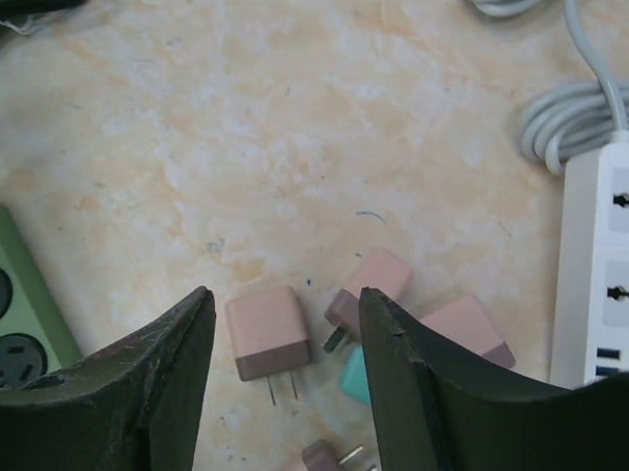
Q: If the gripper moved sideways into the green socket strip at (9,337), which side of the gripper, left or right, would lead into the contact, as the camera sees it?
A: left
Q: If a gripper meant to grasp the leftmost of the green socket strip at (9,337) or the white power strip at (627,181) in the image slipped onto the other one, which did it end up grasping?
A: the white power strip
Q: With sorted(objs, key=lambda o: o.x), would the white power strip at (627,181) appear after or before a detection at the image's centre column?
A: after
